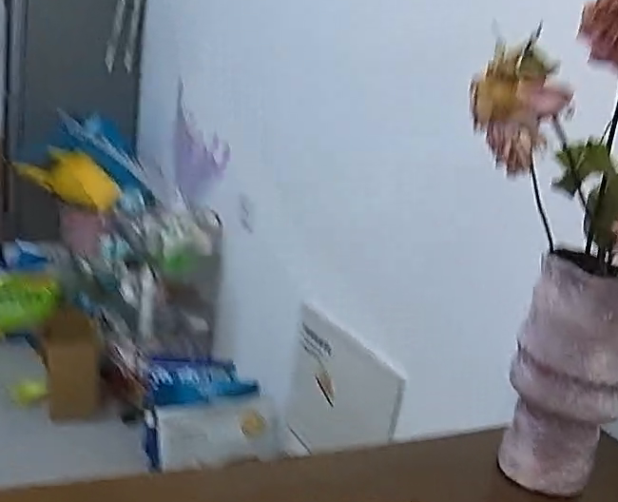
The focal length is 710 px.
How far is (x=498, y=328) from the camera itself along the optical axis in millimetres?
1131

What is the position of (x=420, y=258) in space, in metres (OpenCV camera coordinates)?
(0.208, 0.009, 1.317)

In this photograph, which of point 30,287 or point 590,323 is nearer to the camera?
point 590,323

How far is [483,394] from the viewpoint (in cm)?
115.0

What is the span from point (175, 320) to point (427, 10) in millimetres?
1335

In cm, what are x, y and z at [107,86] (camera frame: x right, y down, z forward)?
(-82.9, -73.0, 292.4)

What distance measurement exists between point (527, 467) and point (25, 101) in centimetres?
264.1

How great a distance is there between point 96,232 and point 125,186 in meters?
0.21

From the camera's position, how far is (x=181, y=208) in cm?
227.7

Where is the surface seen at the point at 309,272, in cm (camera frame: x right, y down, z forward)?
(0.1, 5.1, 170.5)

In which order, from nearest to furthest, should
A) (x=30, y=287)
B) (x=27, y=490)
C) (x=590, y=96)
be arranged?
1. (x=27, y=490)
2. (x=590, y=96)
3. (x=30, y=287)

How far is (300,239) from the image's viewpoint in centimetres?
173.3

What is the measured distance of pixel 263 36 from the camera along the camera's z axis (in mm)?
1884

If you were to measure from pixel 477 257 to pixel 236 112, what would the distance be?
111.1cm

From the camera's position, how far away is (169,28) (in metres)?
2.61

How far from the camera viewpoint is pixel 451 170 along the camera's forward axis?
1.23m

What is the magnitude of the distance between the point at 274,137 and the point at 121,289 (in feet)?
2.65

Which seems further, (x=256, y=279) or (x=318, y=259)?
(x=256, y=279)

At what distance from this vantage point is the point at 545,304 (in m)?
0.69

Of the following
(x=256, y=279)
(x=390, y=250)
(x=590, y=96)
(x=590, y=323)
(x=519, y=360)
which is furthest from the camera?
(x=256, y=279)

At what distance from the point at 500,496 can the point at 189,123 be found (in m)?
1.96

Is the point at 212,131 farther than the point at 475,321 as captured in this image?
Yes

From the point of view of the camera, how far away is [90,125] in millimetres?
2602
